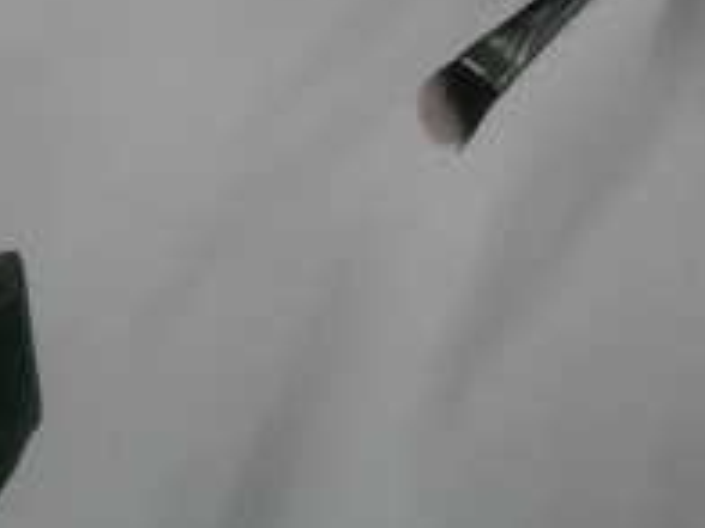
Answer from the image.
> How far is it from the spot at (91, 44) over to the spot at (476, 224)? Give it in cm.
12.1 centimeters
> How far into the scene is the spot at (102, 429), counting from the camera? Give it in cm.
18.1 centimeters
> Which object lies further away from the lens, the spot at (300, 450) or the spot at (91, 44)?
The spot at (91, 44)
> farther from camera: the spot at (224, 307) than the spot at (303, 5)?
No
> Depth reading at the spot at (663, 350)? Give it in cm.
19.7 centimeters
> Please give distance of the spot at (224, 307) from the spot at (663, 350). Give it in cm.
10.9 centimeters
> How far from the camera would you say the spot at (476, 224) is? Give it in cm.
20.7 centimeters
